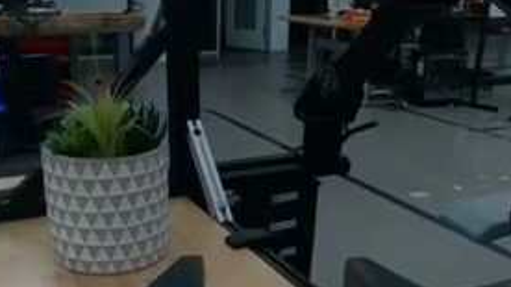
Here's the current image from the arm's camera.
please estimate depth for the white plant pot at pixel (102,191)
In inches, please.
23.4
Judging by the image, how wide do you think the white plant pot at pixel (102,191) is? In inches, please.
5.0
